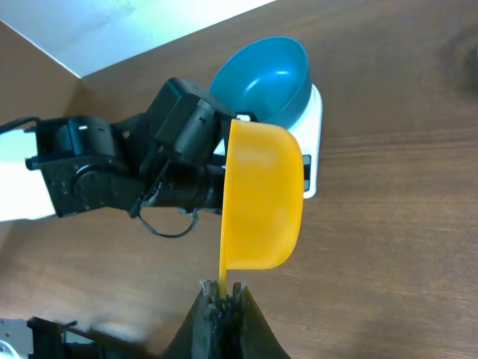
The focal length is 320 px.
Operator: how long is the thing, the yellow scoop at (264,163)
Tell me briefly.
Robot: Probably 4.9cm.
